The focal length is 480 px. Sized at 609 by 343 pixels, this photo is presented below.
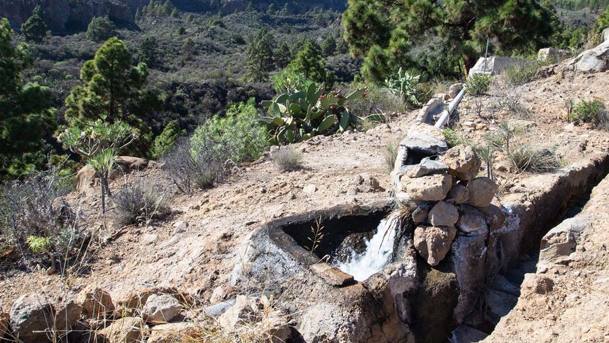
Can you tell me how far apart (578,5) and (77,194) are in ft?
195

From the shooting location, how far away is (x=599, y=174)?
15.3 ft

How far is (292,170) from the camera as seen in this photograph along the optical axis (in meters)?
6.08

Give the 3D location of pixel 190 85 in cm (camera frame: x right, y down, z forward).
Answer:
(-780, -597, 3329)

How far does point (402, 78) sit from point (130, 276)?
759 centimetres

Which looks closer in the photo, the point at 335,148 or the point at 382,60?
the point at 335,148

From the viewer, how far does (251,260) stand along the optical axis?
3543 mm

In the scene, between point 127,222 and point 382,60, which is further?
point 382,60

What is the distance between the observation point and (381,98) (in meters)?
9.37

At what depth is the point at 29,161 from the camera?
15.2 metres

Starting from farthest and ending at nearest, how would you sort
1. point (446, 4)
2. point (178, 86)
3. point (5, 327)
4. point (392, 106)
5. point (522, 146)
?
point (178, 86) > point (446, 4) > point (392, 106) > point (522, 146) > point (5, 327)

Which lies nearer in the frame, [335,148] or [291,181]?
[291,181]

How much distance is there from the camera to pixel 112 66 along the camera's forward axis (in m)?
19.9

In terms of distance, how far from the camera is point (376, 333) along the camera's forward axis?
10.0 feet

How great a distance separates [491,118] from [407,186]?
11.6 ft

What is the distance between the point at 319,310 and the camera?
120 inches

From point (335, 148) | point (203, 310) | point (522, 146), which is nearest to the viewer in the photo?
point (203, 310)

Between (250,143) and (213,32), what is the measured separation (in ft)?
181

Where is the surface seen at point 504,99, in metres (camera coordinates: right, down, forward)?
(2.98, -1.07, 6.86)

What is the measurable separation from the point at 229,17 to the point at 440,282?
76257mm

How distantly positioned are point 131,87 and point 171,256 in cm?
1808

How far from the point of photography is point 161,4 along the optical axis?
75.8m

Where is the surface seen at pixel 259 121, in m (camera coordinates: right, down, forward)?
(-0.76, -0.88, 8.33)
